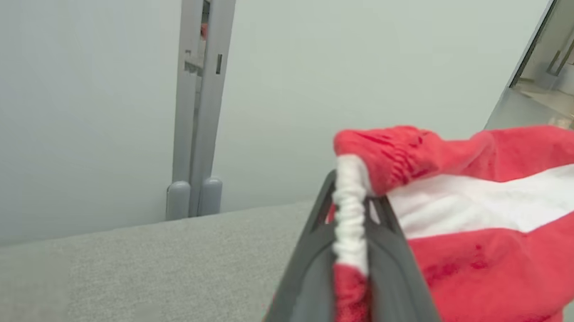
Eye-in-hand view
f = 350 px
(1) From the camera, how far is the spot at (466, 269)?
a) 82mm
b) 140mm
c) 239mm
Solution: b
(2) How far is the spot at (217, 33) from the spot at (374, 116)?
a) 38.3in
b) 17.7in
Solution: b
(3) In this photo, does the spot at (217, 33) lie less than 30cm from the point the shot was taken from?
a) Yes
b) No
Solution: b
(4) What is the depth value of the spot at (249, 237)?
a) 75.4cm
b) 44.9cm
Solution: b
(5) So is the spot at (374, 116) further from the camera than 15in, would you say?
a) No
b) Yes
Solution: b
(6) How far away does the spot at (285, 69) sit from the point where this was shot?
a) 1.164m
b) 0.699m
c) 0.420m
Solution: b
